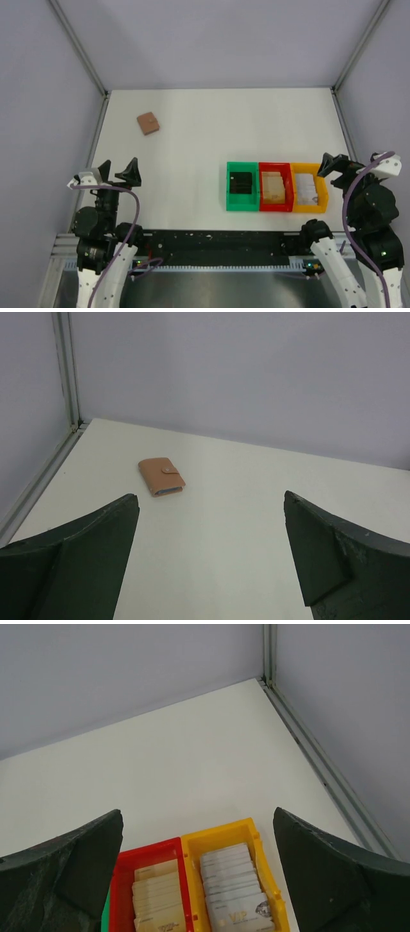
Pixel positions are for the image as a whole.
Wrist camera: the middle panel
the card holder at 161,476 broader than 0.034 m yes
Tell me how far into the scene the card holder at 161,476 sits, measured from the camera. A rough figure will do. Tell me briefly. Estimated at 0.56 m.
